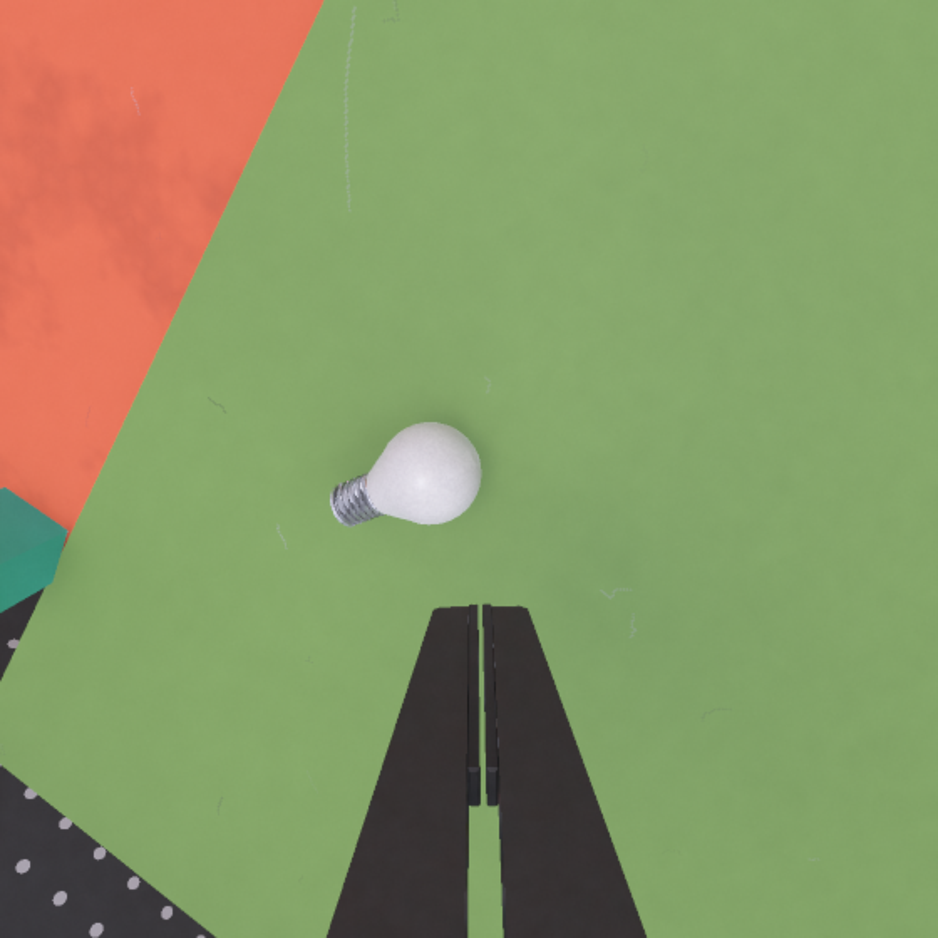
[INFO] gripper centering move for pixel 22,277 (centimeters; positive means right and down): -15.6, -3.4
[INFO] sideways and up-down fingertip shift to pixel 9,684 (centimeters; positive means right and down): -22.3, +15.4
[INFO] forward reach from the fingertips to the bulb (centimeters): 5.8
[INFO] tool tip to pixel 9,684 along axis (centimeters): 12.3
